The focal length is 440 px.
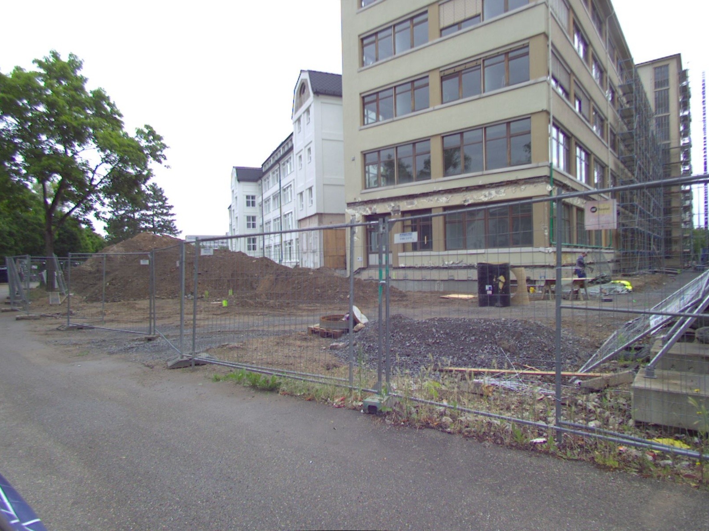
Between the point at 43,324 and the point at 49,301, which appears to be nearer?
the point at 43,324

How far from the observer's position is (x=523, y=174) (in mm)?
23181

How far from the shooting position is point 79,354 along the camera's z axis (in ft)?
26.7

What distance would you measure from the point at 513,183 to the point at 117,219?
7183 centimetres

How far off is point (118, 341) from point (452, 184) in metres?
20.1

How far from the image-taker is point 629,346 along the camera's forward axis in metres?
5.46

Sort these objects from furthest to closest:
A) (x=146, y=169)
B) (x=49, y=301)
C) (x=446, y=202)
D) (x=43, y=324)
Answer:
(x=446, y=202), (x=146, y=169), (x=49, y=301), (x=43, y=324)

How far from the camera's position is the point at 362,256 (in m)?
29.8

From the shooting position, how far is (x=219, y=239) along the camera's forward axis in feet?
21.3

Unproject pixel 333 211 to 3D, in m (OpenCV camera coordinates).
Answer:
(-1.99, -5.07, 42.39)

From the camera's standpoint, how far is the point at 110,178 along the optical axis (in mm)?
19708

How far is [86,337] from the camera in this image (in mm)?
10608

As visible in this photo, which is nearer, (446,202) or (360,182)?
(446,202)

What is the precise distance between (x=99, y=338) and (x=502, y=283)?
1212cm

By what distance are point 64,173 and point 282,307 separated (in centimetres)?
1176

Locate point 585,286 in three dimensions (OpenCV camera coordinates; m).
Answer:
(8.81, 0.79, 17.04)

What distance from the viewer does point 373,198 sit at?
95.3ft

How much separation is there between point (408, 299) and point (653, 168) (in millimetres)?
51376

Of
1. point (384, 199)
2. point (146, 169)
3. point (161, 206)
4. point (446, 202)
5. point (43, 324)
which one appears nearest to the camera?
point (43, 324)

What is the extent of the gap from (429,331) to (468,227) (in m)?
23.6

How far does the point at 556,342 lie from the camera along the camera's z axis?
6933mm

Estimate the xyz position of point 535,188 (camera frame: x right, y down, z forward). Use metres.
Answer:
(9.26, -3.86, 22.82)

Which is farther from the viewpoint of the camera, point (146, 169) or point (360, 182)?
point (360, 182)
